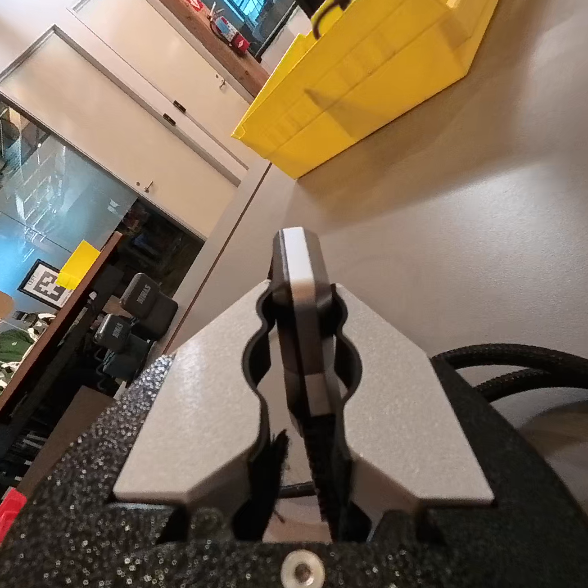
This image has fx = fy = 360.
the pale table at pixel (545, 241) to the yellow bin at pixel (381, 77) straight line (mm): 247
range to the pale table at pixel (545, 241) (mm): 165
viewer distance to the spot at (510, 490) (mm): 61
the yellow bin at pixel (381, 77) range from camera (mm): 343
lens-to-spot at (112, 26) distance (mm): 4271
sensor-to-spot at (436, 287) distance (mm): 199
